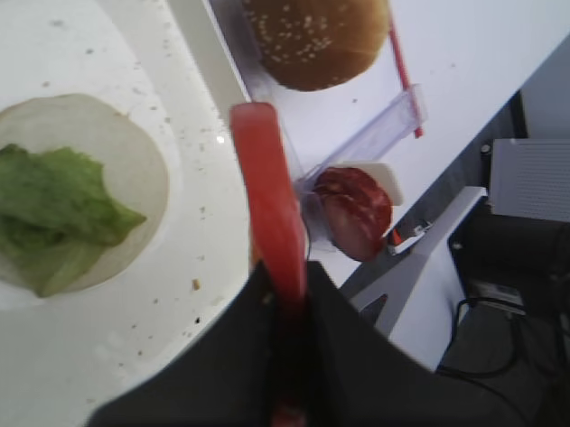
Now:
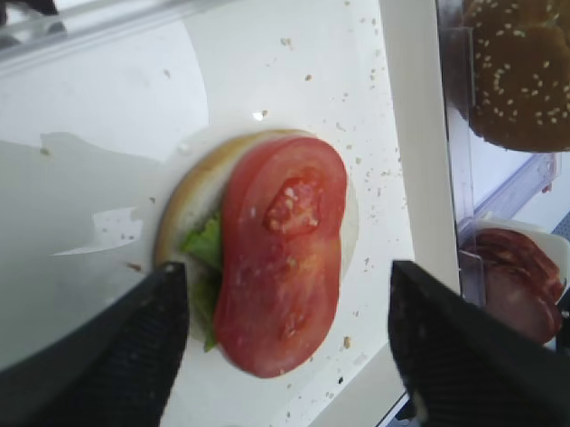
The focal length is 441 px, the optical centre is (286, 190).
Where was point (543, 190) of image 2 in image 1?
[415, 135]
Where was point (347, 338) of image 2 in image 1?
[195, 280]
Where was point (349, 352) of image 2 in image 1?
[201, 293]
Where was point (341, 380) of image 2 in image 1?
[198, 320]
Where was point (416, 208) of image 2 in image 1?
hidden
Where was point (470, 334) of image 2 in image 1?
on the gripper
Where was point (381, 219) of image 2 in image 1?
[210, 171]
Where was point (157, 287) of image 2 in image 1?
on the gripper
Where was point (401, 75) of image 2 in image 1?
[191, 38]
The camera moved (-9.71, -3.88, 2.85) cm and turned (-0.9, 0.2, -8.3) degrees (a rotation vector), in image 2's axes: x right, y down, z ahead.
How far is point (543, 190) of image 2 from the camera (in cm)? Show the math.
Same point in image 1: (415, 135)
Lens distortion: small
Without the rotation = (415, 135) rotated by (0.9, -0.2, 8.3) degrees = (421, 147)
Disparity in x = 421 − 543 = -122 px
Pixels from centre = 421 − 286 = 135 px
Depth = (focal length × move right − pixels from centre × move ahead) ÷ disparity = (441 × (-9.71) − 135 × 2.85) ÷ (-122) = (-4282.11 − 384.75) ÷ (-122) = -4666.86 ÷ (-122) = 38.3 cm
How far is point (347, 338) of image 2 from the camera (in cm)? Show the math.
Same point in image 1: (195, 280)
Lens distortion: small
Without the rotation = (195, 280) rotated by (0.9, -0.2, 8.3) degrees = (182, 259)
Disparity in x = 182 − 347 = -165 px
Pixels from centre = 182 − 286 = -104 px
Depth = (focal length × move right − pixels from centre × move ahead) ÷ disparity = (441 × (-9.71) − (-104) × 2.85) ÷ (-165) = (-4282.11 − (-296.4)) ÷ (-165) = -3985.71 ÷ (-165) = 24.2 cm
